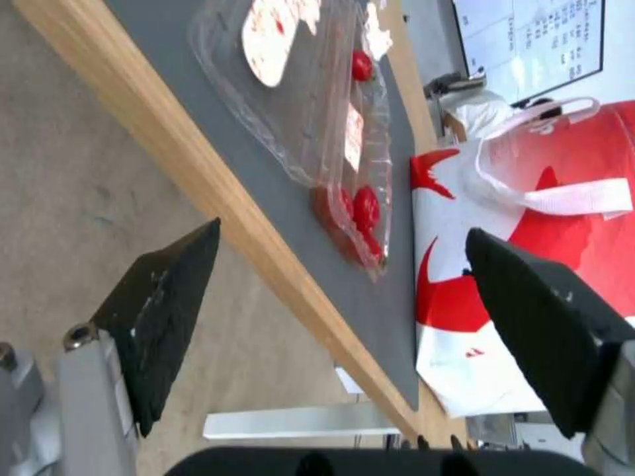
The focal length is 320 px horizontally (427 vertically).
Estimate the true distance between the surface at (179, 168) and the tray @ (311, 112). (Unit: millimetres) No need to be exact.

125 mm

Please identify which of the surface at (210, 33) and the tray @ (311, 112) is nearest the camera.

The surface at (210, 33)

Estimate the true distance between the surface at (210, 33) and the surface at (67, 371). (Unit: millimetres) No need to be exact.

160 mm

For this image, is the camera closer to the surface at (67, 371) or not, when compared with the surface at (625, 233)? Return a boolean.

True

What's the difference between how far the surface at (301, 250) is and how far the surface at (149, 317) is from the camera? (Unit: millimetres) No need to be exact.

154 mm

Tell me the distance from the viewpoint to the surface at (585, 220). (Unit: millimetres) No need to be exact.

326 mm

What depth would a depth sensor at the camera report for the surface at (179, 168)? (Unit: millimetres) No need to be exact.

169 mm

Between the surface at (625, 233) and the surface at (149, 317), how far is it? (Unit: millimetres) No need to be exact.

412 mm

